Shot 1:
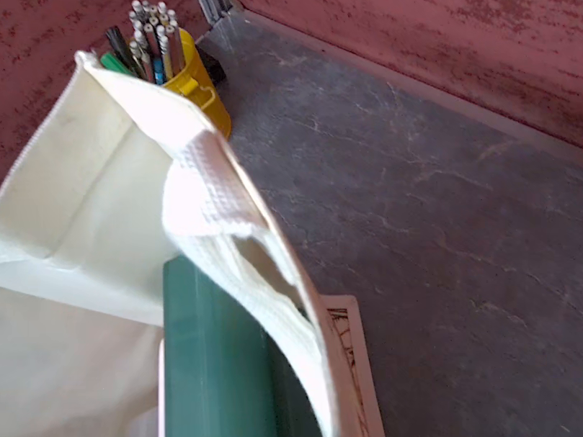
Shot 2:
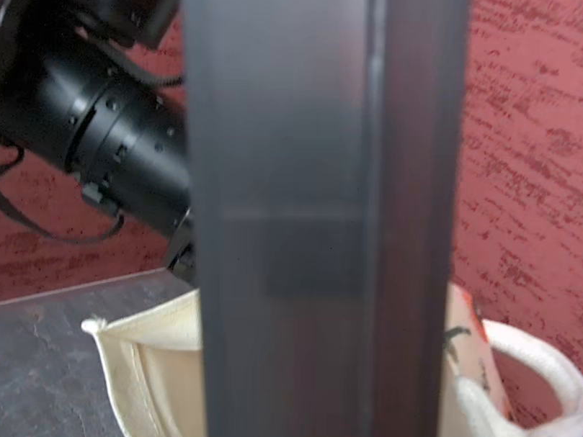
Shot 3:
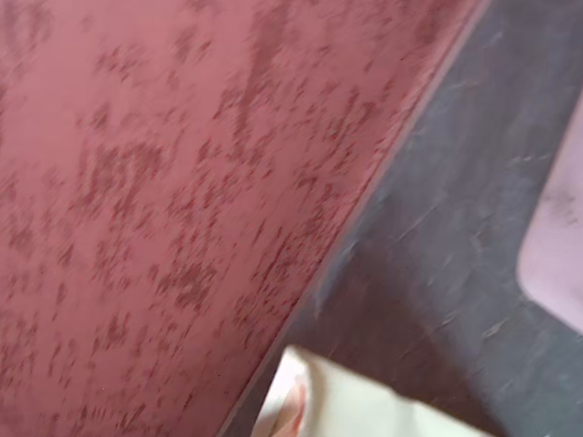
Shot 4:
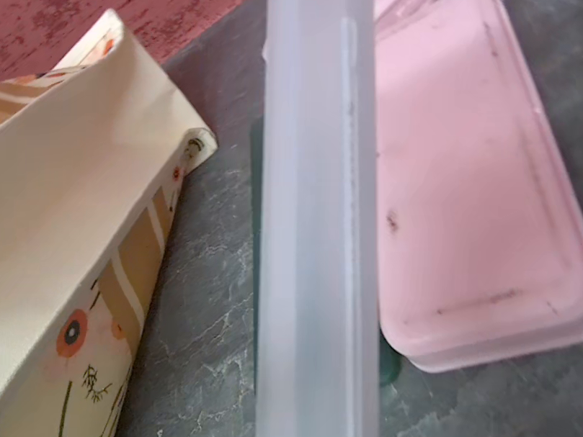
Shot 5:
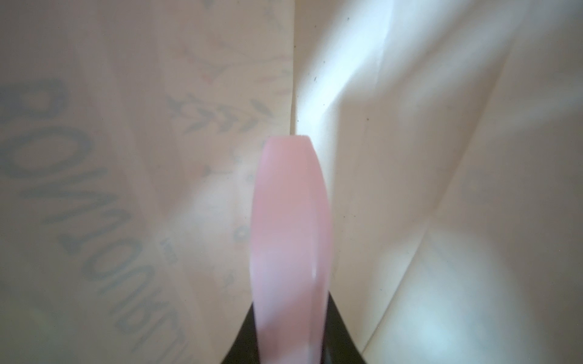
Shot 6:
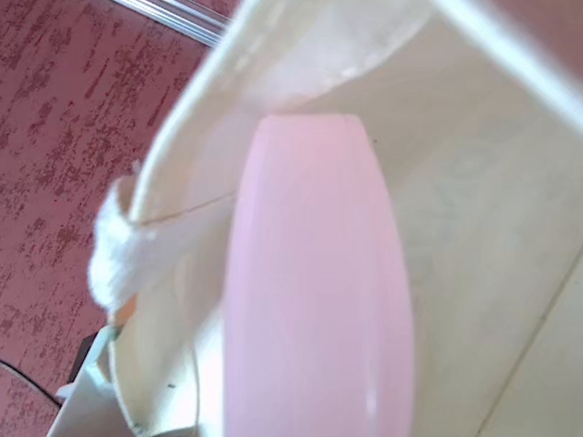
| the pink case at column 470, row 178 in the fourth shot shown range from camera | 0.218 m |
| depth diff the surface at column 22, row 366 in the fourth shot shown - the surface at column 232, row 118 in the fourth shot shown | -0.200 m |
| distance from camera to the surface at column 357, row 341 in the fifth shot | 0.227 m |
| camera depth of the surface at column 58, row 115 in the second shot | 0.215 m |
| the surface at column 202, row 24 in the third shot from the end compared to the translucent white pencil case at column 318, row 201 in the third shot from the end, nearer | The translucent white pencil case at column 318, row 201 in the third shot from the end |
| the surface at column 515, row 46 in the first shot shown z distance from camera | 0.445 m |
